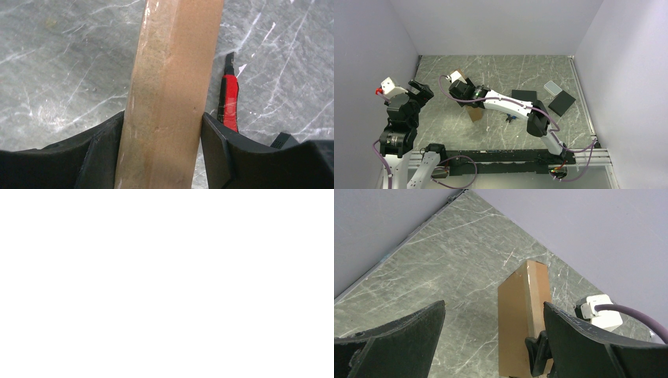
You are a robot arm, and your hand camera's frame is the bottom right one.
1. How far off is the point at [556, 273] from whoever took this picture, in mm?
712 mm.
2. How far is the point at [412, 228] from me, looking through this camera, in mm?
505 mm.
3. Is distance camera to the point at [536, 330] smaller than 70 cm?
Yes.
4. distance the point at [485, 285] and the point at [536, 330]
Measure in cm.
24.7 cm.
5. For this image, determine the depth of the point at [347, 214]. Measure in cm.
28.8 cm.
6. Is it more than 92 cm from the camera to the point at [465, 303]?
No.
